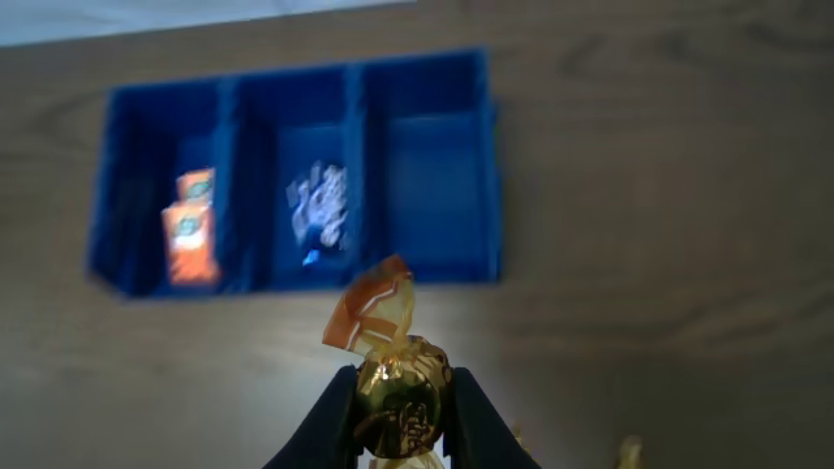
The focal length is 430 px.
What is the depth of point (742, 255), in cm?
33.5
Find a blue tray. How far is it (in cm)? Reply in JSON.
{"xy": [388, 117], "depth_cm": 38.5}
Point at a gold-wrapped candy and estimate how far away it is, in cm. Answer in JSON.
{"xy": [404, 370], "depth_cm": 8.0}
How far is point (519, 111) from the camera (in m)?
0.383
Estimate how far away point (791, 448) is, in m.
0.301
